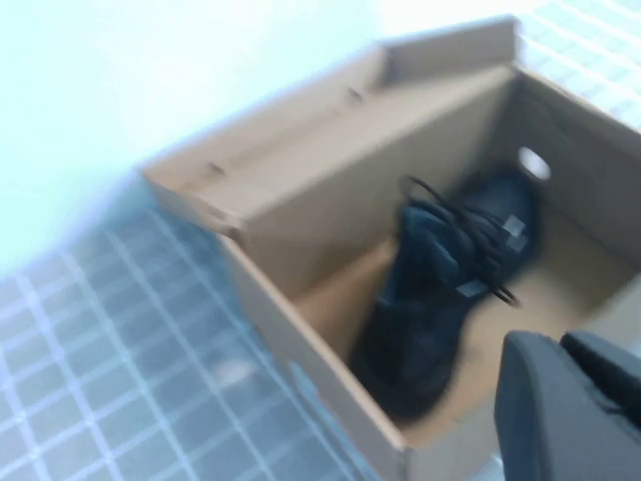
sensor-to-spot at (x=273, y=361) distance (m): 0.53
the shoe near (x=440, y=272) depth value (m): 0.47
which farther the spot at (x=288, y=25) or the spot at (x=72, y=444): spot at (x=288, y=25)
